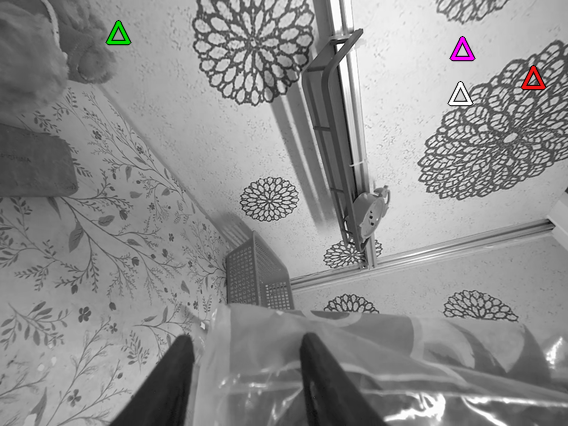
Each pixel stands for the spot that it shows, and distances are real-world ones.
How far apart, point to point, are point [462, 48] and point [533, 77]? 169 mm
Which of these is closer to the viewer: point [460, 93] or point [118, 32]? point [118, 32]
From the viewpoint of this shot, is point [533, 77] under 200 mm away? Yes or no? no
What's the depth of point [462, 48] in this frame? 464 mm
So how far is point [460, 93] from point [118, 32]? 648 mm
